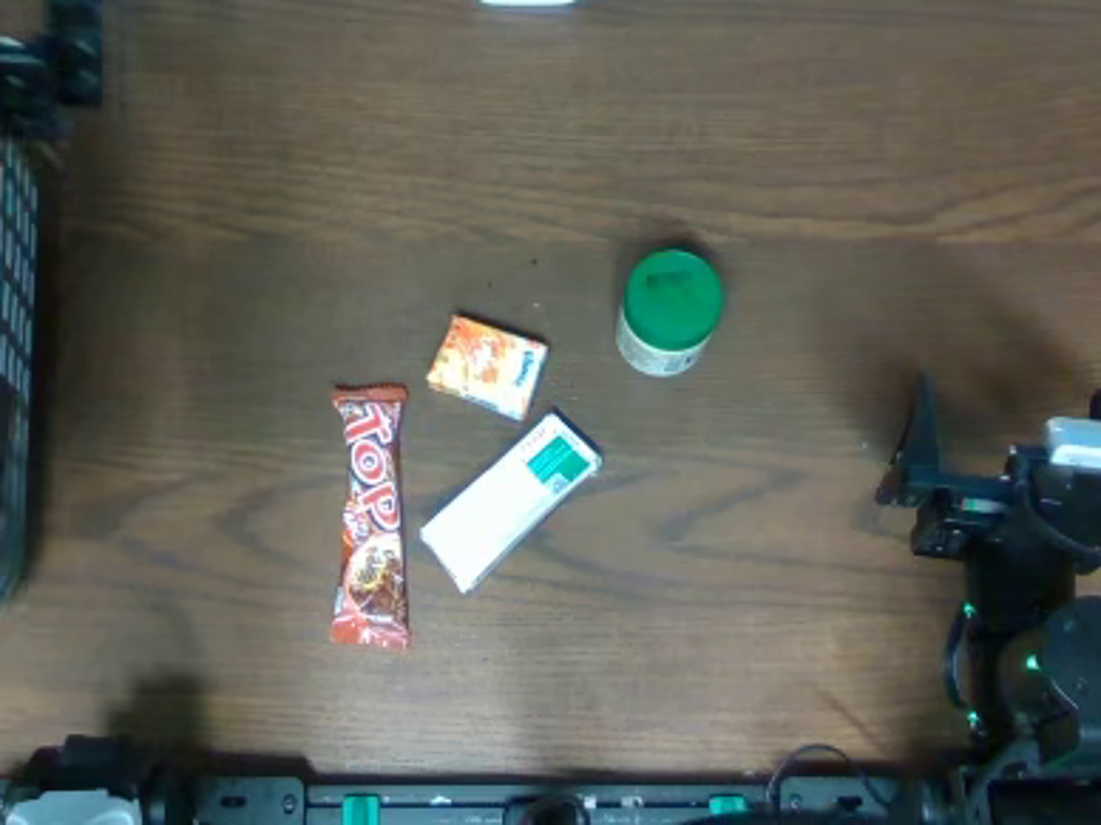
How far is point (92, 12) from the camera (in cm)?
51.6
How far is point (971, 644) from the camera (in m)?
0.691
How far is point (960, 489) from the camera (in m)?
0.698
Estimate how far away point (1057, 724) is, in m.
0.604
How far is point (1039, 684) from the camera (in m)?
0.603
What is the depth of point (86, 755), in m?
0.709
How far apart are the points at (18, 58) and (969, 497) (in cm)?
52.1
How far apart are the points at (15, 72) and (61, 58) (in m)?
0.033
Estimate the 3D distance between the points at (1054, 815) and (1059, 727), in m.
0.058
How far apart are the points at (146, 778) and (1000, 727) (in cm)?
44.7
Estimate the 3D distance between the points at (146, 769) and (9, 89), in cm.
38.0
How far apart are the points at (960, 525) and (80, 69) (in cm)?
50.5
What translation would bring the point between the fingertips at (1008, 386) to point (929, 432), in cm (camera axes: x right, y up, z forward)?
-6.1, -2.3, -4.0
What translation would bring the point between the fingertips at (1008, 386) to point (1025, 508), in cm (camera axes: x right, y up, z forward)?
-2.0, -6.1, -7.1
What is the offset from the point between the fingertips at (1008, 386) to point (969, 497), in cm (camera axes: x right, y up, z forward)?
-4.8, -5.6, -6.7
